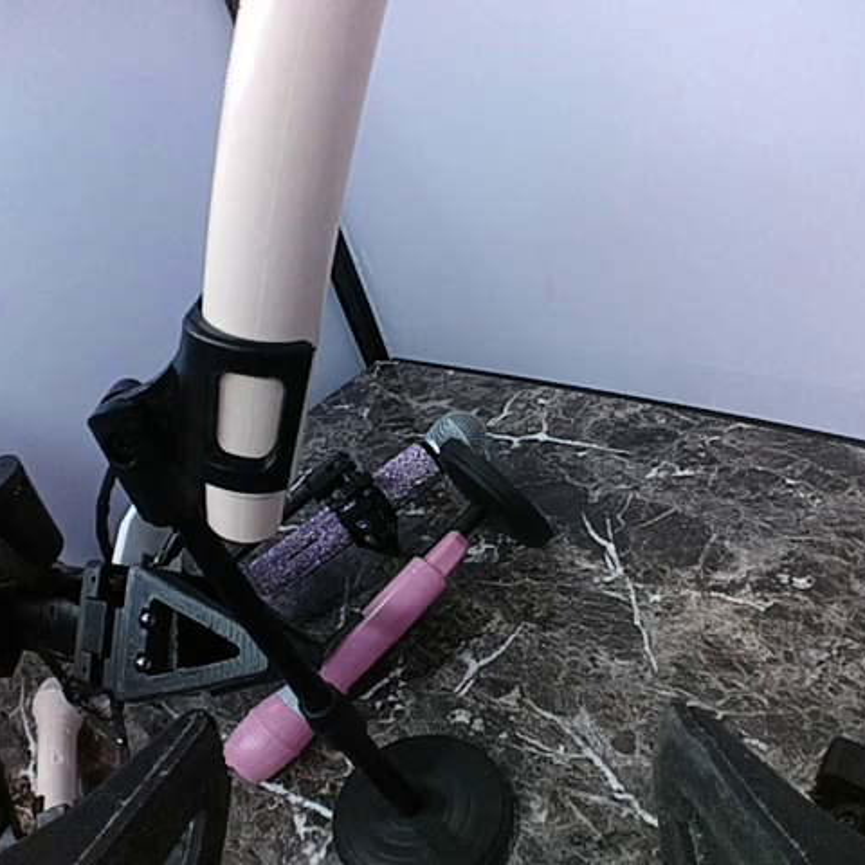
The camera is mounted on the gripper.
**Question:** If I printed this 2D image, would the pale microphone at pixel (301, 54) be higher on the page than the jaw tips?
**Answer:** yes

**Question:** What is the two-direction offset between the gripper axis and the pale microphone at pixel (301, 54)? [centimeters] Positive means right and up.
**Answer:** -3.1, 11.2

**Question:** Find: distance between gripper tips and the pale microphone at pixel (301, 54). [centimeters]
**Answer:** 13.9

